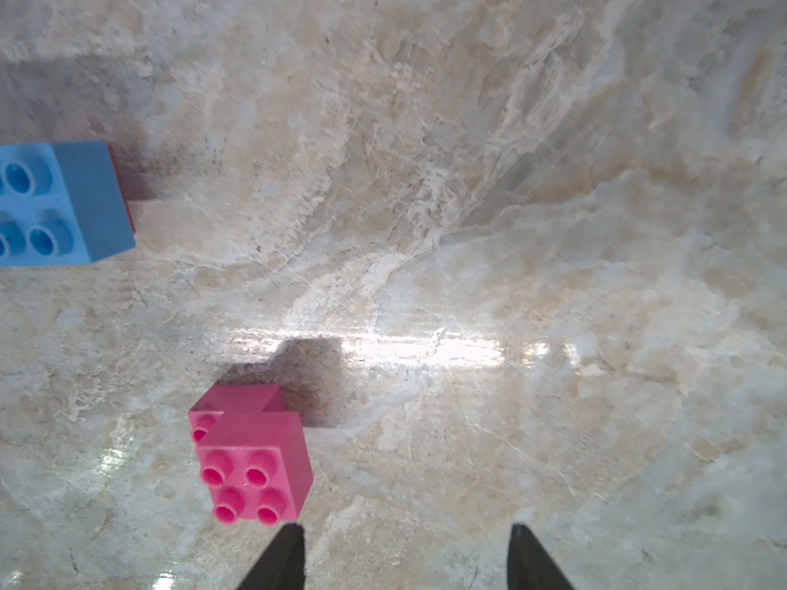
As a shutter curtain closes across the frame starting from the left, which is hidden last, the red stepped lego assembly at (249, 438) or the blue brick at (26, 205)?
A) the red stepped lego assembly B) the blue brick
A
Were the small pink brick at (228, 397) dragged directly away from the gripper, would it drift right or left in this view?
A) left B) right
A
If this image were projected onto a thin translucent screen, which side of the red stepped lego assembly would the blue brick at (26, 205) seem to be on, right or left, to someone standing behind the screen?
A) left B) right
B
